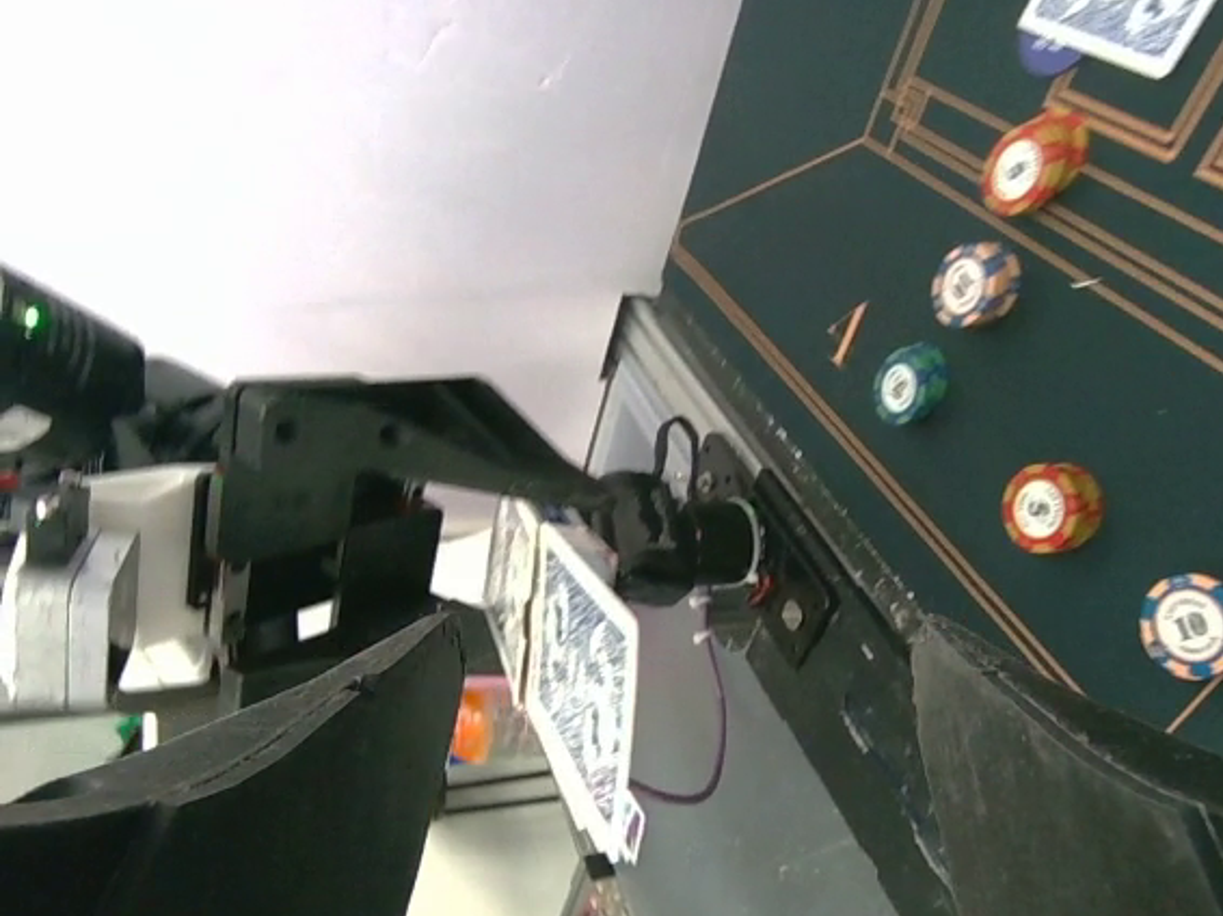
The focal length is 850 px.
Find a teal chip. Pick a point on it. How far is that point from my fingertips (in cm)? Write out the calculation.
Where the fingertips would meet: pixel (684, 631), depth: about 14.9 cm
Teal chip: pixel (910, 381), depth: about 45.9 cm
Forward = object depth - fingertip depth = 45.9 - 14.9 = 31.0 cm
Right of the fingertips: about 12.0 cm
Down from the fingertips: about -9.4 cm
Straight-line distance = sqrt(forward^2 + right^2 + down^2) = sqrt(31.0^2 + 12.0^2 + (-9.4)^2) = 34.5 cm
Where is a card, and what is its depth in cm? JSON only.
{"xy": [1139, 33], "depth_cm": 35.2}
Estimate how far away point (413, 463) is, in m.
0.280
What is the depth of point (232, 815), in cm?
7.5
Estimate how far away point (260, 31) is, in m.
0.569
